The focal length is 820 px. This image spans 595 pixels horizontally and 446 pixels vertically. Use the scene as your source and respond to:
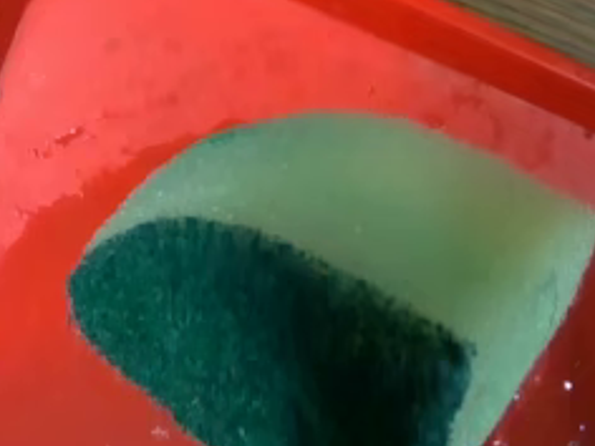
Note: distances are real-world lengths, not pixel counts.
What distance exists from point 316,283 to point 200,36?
177 mm

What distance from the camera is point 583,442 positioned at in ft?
0.915

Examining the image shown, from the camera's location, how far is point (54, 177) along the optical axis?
233mm

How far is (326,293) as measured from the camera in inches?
2.50

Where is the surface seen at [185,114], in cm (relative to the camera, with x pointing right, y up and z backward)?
(-3.2, 3.1, -23.4)

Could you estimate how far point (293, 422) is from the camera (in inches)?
2.66

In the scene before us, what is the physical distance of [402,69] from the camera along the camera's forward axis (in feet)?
0.784

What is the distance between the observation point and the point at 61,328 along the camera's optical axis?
0.244m

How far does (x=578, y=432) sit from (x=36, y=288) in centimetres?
18.2

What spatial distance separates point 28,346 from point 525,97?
0.541ft

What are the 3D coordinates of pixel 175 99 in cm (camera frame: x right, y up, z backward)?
(-3.4, 3.5, -23.2)

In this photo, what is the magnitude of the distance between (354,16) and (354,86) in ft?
0.068

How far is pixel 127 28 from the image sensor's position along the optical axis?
0.225m

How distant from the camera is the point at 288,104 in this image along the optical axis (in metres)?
0.237

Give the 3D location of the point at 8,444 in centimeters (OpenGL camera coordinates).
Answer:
(-8.5, -6.5, -25.0)

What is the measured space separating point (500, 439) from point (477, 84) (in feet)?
0.389

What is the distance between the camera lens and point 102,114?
23.0 centimetres
